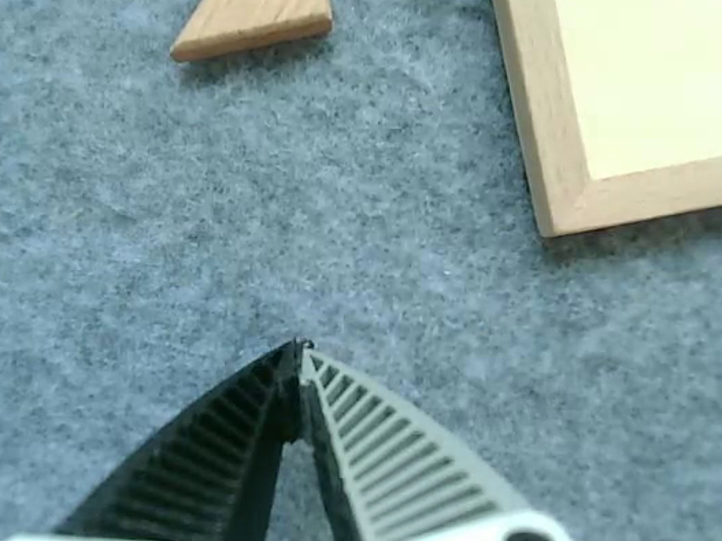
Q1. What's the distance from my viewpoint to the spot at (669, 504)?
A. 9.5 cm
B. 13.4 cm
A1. B. 13.4 cm

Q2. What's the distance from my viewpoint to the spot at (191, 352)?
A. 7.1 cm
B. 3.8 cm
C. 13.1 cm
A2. C. 13.1 cm

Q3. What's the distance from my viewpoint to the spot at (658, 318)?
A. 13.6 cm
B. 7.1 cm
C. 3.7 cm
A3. A. 13.6 cm

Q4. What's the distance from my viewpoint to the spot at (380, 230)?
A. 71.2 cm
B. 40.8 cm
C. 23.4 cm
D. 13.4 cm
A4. D. 13.4 cm

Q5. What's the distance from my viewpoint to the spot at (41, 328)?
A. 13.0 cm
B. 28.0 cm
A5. A. 13.0 cm

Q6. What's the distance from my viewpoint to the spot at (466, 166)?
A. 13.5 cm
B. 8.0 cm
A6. A. 13.5 cm

